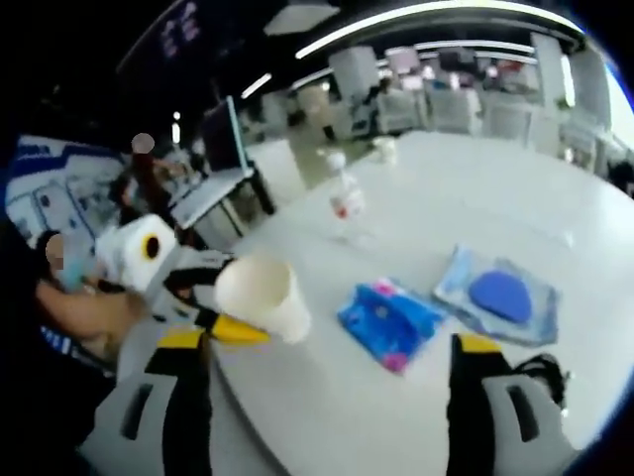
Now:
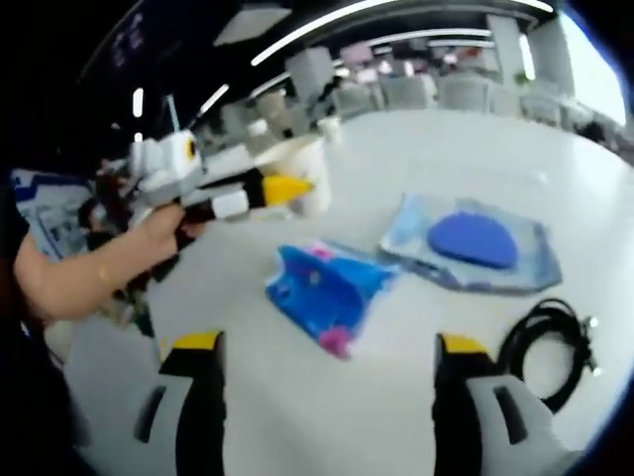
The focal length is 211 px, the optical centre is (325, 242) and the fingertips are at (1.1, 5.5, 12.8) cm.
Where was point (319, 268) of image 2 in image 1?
[386, 305]
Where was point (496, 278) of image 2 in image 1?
[512, 330]
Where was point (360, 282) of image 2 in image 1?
[417, 320]
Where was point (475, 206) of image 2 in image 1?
[509, 267]
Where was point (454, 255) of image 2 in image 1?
[486, 307]
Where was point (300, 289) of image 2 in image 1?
[368, 318]
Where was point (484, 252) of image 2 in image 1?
[507, 308]
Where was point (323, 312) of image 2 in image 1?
[386, 340]
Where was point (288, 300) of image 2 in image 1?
[357, 327]
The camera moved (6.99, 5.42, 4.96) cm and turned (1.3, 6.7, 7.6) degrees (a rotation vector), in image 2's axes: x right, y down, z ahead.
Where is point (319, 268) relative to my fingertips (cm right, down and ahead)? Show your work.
In image 1: (386, 305)
Lens distortion: too large to triangulate
Depth by eye ≈ 21.7 cm
Right of the camera = (x − centre x) × depth ÷ focal length = (319 − 325) × 21.7 ÷ 211 = -0.6 cm
Down from the camera = (y − centre y) × depth ÷ focal length = (268 − 242) × 21.7 ÷ 211 = 2.7 cm
Offset = (right, down, depth) − fingertips = (-0.6, 2.7, 21.7) − (1.1, 5.5, 12.8) = (-1.7, -2.8, 8.9) cm
Between the fingers? no
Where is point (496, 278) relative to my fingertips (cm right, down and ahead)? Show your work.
In image 1: (512, 330)
Lens distortion: too large to triangulate
Depth by eye ≈ 15.3 cm
Right of the camera ≈ 16.6 cm
Down from the camera ≈ 3.5 cm
Offset = (right, down, depth) − fingertips = (16.6, 3.5, 15.3) − (1.1, 5.5, 12.8) = (15.5, -2.0, 2.5) cm
Between the fingers? no
